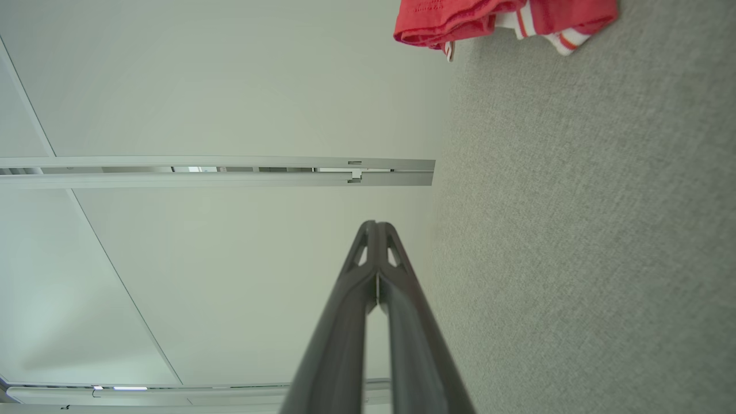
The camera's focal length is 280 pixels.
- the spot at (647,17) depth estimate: 11.4 centimeters
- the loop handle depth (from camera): no loop handle in this image
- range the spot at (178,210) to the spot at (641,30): 78.6 centimeters
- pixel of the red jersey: (460,17)
